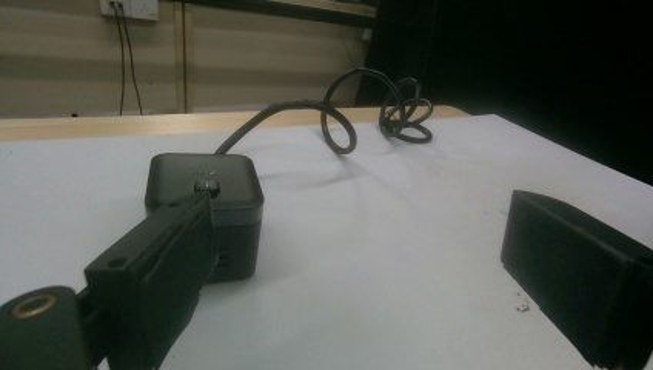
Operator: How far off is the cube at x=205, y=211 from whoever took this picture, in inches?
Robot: 3.3 in
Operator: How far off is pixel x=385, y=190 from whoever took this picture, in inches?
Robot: 13.2 in
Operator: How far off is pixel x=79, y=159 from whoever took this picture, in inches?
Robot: 11.0 in
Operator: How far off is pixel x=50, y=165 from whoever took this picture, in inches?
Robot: 10.4 in
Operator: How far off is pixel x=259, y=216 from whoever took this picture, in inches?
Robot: 7.3 in
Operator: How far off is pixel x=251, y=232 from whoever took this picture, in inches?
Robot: 7.4 in
